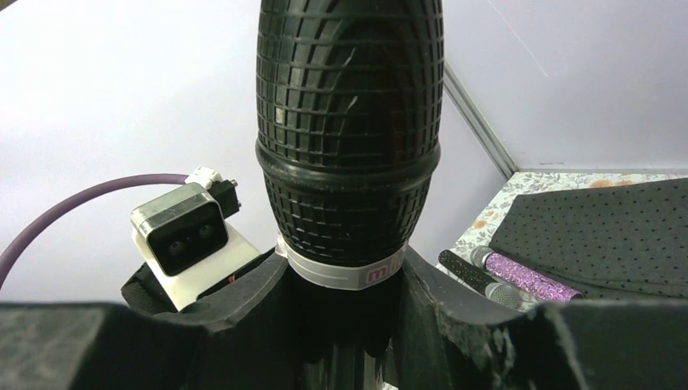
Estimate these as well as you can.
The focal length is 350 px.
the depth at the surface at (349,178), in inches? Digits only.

3.2

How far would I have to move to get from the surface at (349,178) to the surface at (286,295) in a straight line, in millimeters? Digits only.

42

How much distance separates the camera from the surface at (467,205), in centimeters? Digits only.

93.0

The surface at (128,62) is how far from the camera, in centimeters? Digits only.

62.3

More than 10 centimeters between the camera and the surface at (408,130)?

No.

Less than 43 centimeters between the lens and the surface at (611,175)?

No.

